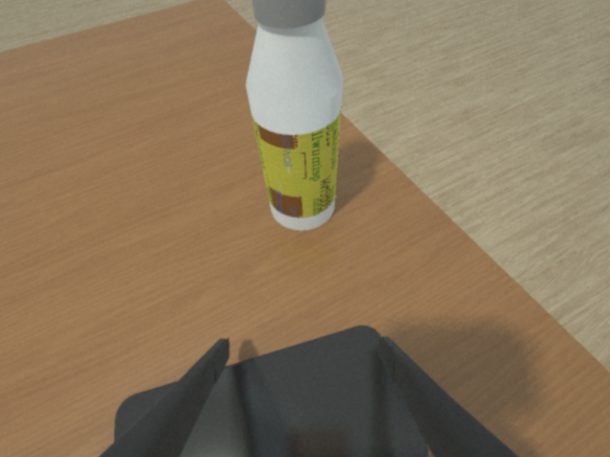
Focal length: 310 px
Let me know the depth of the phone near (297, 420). Maybe 150 millimetres.
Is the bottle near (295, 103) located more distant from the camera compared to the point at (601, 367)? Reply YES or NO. NO
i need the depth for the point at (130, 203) 244 millimetres, roughly.
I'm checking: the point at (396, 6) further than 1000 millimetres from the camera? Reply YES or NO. YES
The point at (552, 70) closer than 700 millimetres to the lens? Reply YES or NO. NO
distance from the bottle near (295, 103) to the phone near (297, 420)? The distance is about 150 millimetres.
